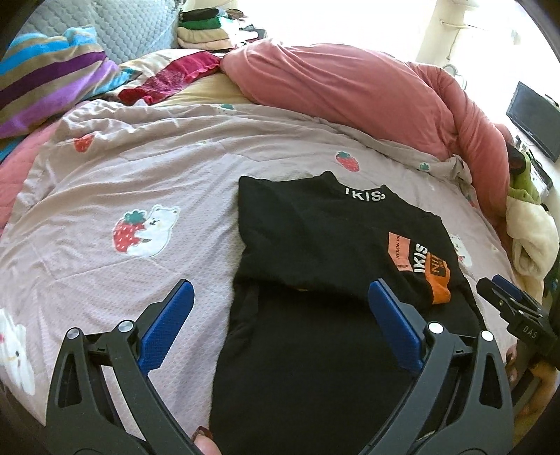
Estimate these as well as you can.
* **the pink strawberry-print quilt located at (139, 182) compared to the surface at (361, 359), nearer:** The surface at (361, 359)
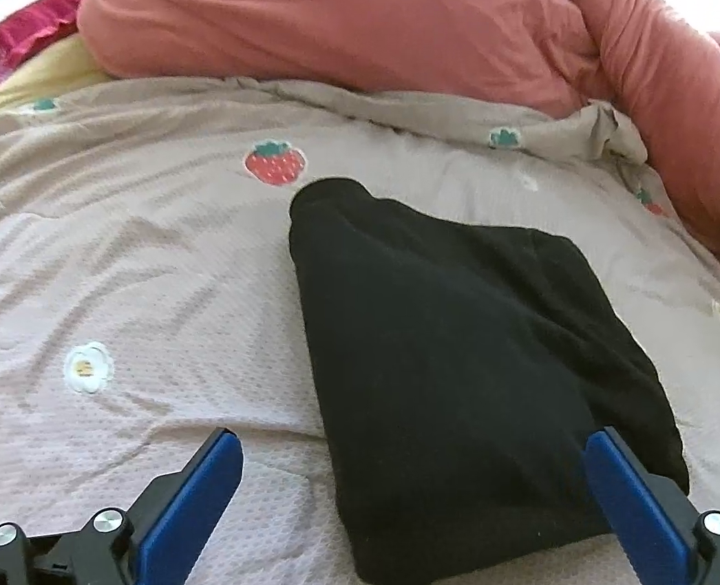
* **the black garment located at (467, 360) compared to the surface at (274, 385), nearer:** The black garment located at (467, 360)
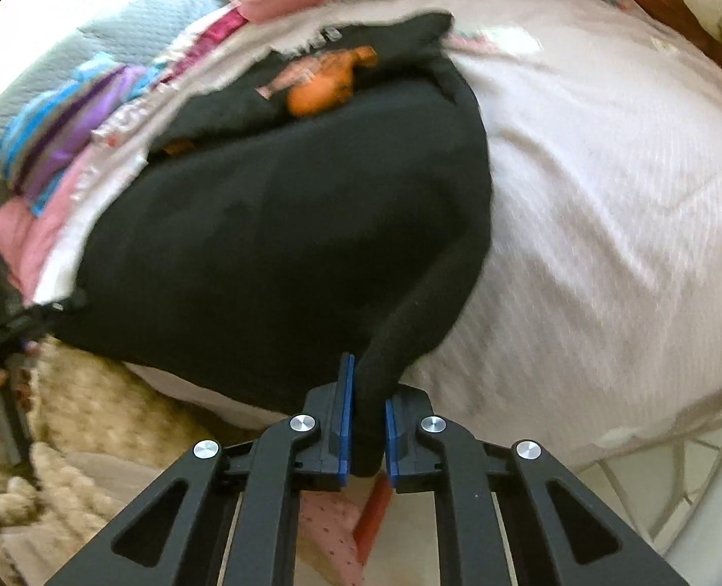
* **the quilted pale bedspread located at (596, 197) compared to the black garment located at (278, 237), nearer:** The quilted pale bedspread
